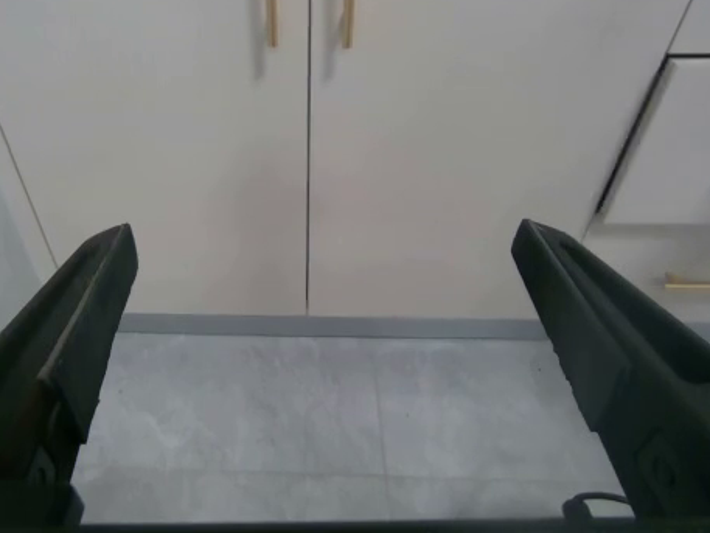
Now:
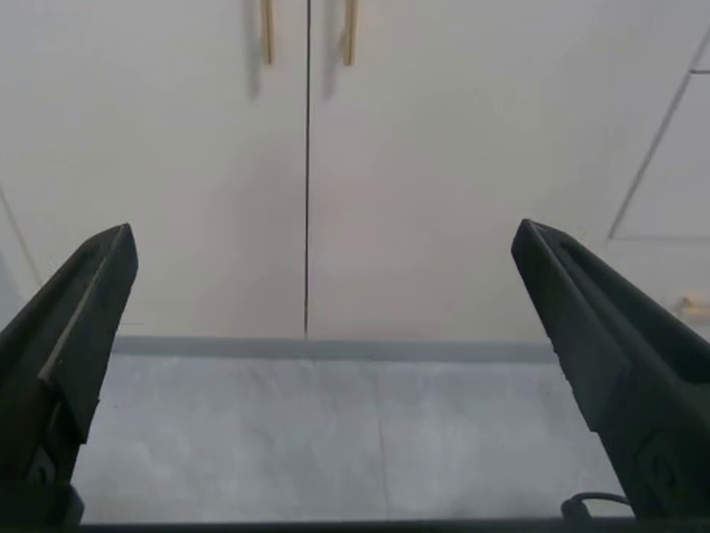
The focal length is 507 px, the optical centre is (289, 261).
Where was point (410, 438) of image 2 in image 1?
[407, 412]
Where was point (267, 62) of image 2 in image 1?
[272, 46]
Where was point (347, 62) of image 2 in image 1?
[345, 45]
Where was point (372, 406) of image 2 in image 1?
[370, 382]
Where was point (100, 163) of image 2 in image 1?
[112, 144]
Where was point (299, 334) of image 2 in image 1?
[300, 312]
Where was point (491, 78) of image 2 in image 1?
[482, 61]
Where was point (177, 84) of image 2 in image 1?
[186, 67]
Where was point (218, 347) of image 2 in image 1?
[222, 326]
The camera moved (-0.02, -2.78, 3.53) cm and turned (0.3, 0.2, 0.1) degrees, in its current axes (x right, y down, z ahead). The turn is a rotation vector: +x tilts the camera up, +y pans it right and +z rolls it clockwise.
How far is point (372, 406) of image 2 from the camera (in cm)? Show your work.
Match in image 1: (370, 382)
Lens distortion: small
Without the rotation = (370, 382) rotated by (-0.3, -0.2, -0.1) degrees = (369, 385)
Parallax in y = 385 - 406 = -21 px
Pixels from centre = 385 - 261 = 124 px
Depth = (focal length * move down - pixels from centre * move ahead) / parallax = (507 * (-2.78) - 124 * 3.53) / (-21) = (-1409.46 - 437.72) / (-21) = -1847.18 / (-21) = 88.0 cm
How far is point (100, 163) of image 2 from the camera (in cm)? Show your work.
Match in image 1: (112, 144)
Lens distortion: small
Without the rotation = (112, 144) rotated by (-0.3, -0.2, -0.1) degrees = (110, 147)
Parallax in y = 147 - 163 = -16 px
Pixels from centre = 147 - 261 = -114 px
Depth = (focal length * move down - pixels from centre * move ahead) / parallax = (507 * (-2.78) - (-114) * 3.53) / (-16) = (-1409.46 - (-402.42)) / (-16) = -1007.04 / (-16) = 62.9 cm
